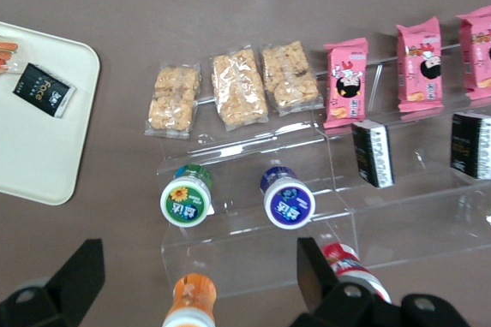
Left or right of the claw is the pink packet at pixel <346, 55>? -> Right.
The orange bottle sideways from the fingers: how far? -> Left 0.023 m.
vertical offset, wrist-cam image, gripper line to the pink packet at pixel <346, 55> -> Up 0.114 m.
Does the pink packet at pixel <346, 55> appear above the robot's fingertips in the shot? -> Yes.
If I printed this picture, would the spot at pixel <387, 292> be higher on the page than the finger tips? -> No.
